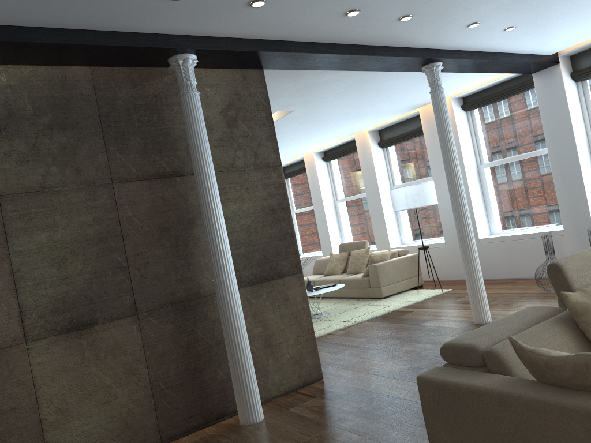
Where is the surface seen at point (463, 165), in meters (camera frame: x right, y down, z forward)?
(2.73, -0.90, 8.30)

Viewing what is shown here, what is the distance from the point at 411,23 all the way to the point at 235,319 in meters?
2.99

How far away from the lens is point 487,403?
2172 millimetres

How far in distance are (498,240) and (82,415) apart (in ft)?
21.3

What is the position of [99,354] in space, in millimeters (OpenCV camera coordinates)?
(-1403, 953, 3666)

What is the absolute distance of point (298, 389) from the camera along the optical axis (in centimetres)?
453

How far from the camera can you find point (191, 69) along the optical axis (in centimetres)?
401

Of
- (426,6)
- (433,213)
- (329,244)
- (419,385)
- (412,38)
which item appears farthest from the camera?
(329,244)

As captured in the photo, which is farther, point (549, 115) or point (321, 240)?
point (321, 240)

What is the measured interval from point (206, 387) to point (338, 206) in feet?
25.9

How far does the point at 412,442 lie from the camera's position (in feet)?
10.2

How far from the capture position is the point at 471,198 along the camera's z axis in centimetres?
828

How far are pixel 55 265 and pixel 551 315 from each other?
3175mm

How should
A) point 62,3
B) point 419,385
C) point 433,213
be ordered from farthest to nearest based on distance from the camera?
point 433,213 > point 62,3 > point 419,385

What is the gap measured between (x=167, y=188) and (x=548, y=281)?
16.9ft

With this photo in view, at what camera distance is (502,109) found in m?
7.99

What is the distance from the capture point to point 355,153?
10.9m

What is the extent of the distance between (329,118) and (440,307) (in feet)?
10.9

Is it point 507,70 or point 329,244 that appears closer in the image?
point 507,70

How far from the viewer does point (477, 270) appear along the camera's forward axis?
5.57 m

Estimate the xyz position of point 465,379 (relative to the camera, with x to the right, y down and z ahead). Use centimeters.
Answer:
(77, 72, 232)

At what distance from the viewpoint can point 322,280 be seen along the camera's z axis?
9487mm

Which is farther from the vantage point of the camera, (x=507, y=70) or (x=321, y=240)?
(x=321, y=240)
